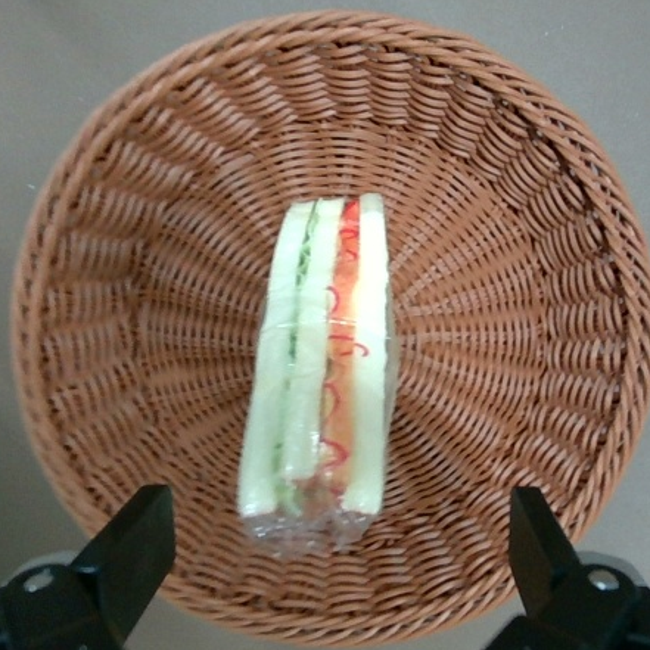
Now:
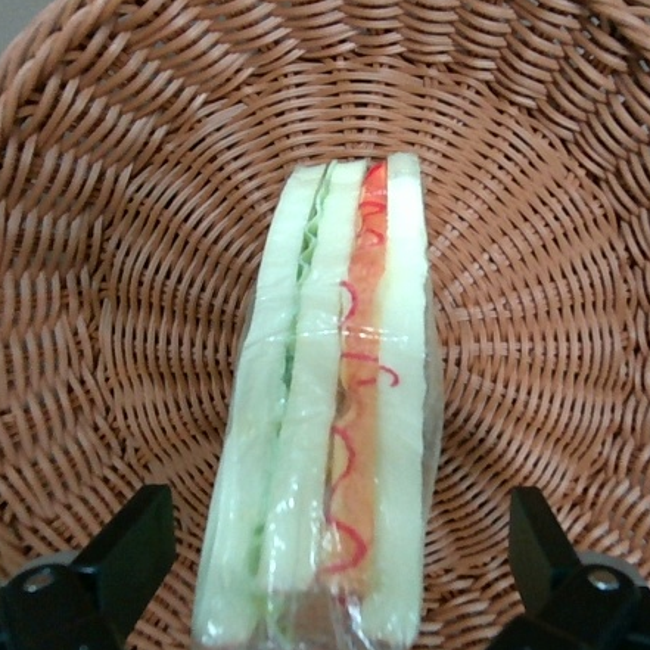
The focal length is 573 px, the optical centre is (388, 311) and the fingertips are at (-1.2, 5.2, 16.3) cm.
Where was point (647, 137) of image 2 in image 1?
[546, 182]
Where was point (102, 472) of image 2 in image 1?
[141, 436]
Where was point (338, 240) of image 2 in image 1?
[325, 258]
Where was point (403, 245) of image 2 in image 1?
[370, 262]
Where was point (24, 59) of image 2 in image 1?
[98, 128]
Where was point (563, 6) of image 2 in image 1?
[482, 93]
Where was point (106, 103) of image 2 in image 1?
[152, 157]
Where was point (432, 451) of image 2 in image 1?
[390, 398]
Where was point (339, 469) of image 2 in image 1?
[329, 408]
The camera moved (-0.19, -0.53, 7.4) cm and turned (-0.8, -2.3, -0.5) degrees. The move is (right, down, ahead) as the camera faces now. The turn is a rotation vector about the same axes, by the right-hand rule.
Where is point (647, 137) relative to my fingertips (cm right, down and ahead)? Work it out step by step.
In image 1: (546, 182)
Lens distortion: small
With the camera's turn undone = (546, 182) rotated by (0.8, 2.3, 0.5) degrees = (573, 173)
Shift in x = 573 - 647 = -74 px
Pixels from centre = 573 - 388 = 185 px
Depth = (focal length * move right - pixels from centre * move ahead) / shift = (573 * (-0.19) - 185 * 7.4) / (-74) = (-108.87 - 1369) / (-74) = -1477.87 / (-74) = 20.0 cm
Right of the camera = (x - centre x) * depth / focal length = (647 - 388) * 20.0 / 573 = 9.0 cm
Down from the camera = (y - centre y) * depth / focal length = (137 - 311) * 20.0 / 573 = -6.1 cm
Offset = (right, down, depth) - fingertips = (9.0, -6.1, 20.0) - (-1.2, 5.2, 16.3) = (10.2, -11.3, 3.7) cm
Between the fingers? no
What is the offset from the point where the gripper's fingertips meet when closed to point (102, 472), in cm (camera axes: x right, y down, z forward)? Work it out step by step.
In image 1: (141, 436)
Lens distortion: small
With the camera's turn undone = (141, 436) rotated by (0.8, 2.3, 0.5) degrees = (167, 424)
Shift in x = 167 - 102 = 65 px
Pixels from centre = 167 - 388 = -221 px
Depth = (focal length * move right - pixels from centre * move ahead) / shift = (573 * (-0.19) - (-221) * 7.4) / 65 = (-108.87 - (-1635.4)) / 65 = 1526.53 / 65 = 23.5 cm
Right of the camera = (x - centre x) * depth / focal length = (102 - 388) * 23.5 / 573 = -11.7 cm
Down from the camera = (y - centre y) * depth / focal length = (472 - 311) * 23.5 / 573 = 6.6 cm
Offset = (right, down, depth) - fingertips = (-11.7, 6.6, 23.5) - (-1.2, 5.2, 16.3) = (-10.5, 1.4, 7.2) cm
Between the fingers? no
